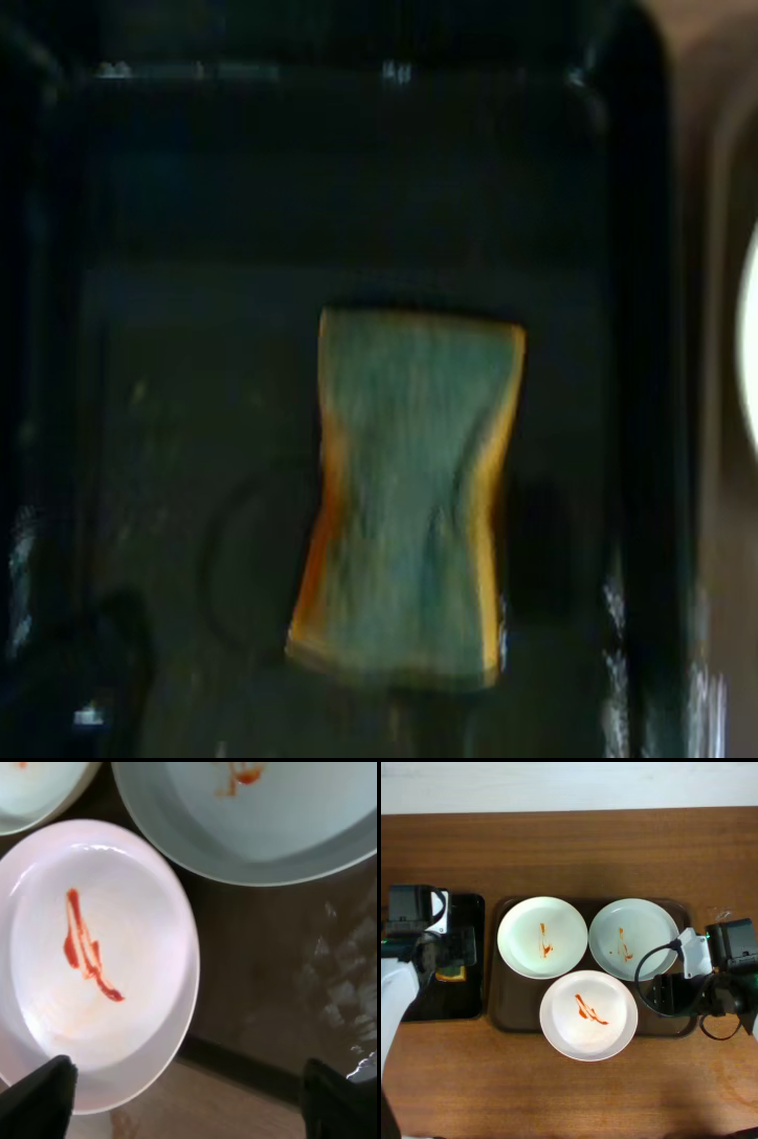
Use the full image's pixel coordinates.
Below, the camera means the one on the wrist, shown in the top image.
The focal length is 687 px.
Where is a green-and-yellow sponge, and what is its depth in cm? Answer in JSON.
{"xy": [409, 495], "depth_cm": 17.2}
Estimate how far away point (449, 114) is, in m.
0.207
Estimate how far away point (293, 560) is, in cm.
19.7
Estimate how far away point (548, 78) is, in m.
0.207
